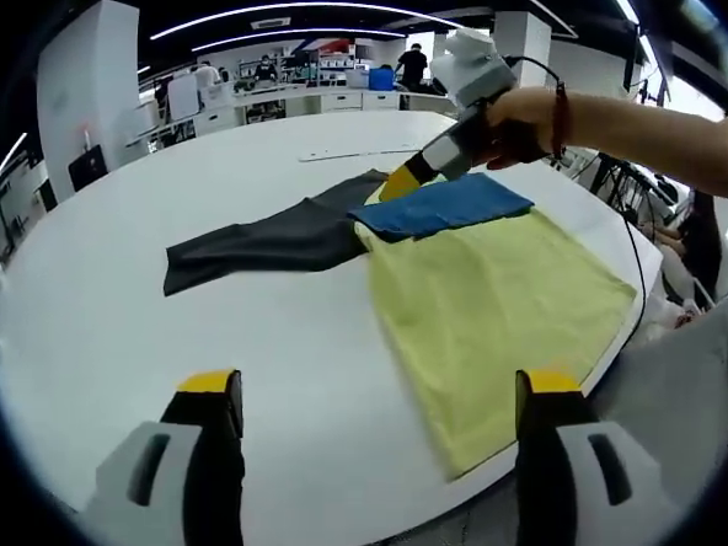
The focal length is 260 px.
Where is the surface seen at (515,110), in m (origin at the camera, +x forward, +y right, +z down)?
(0.157, 0.125, -0.135)

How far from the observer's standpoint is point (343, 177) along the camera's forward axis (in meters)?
0.430

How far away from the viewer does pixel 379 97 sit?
6.941ft

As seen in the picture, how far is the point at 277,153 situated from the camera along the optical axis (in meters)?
0.541

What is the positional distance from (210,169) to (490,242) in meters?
0.591

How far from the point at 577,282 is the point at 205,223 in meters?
0.518

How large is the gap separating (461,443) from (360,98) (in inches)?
102.86

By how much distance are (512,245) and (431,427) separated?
251 millimetres

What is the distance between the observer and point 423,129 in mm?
755

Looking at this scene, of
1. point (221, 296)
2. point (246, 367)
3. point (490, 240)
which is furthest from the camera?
point (490, 240)

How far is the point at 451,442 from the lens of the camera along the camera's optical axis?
0.464 feet

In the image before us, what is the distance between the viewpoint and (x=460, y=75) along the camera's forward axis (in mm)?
164

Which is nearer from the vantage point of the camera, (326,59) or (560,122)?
(560,122)

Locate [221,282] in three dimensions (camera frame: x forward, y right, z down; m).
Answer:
(0.245, -0.150, 0.011)

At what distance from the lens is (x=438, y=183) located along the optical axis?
1.327ft

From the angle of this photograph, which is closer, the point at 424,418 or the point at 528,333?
the point at 424,418

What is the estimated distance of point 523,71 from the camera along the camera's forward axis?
260.0cm

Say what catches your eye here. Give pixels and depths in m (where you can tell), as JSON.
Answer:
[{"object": "T-shirt", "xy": [493, 295], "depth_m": 0.235}, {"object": "blue sleeve", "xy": [444, 205], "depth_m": 0.348}, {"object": "white table", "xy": [94, 332]}, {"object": "dark grey sleeve", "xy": [260, 240], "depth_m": 0.284}]
